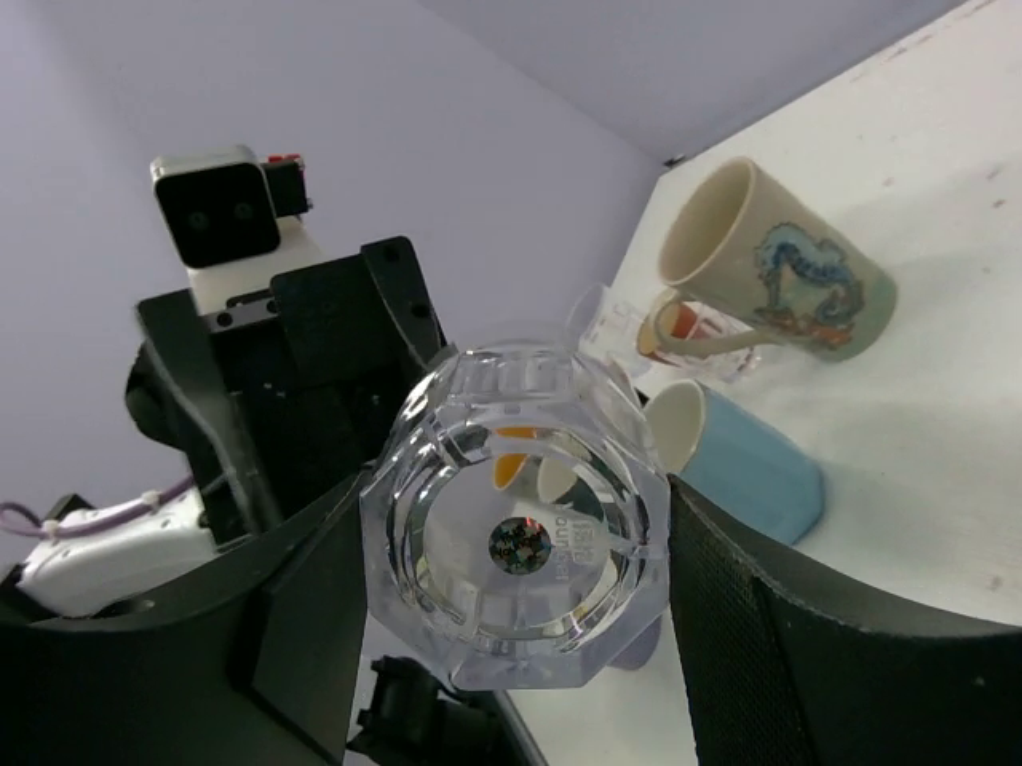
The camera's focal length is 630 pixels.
Reading the image line by line, starting at the top like a page of text, which of the beige mug or the light blue cup comes later? the light blue cup
Which edge of the photo, right or left, is the light blue cup farther from? left
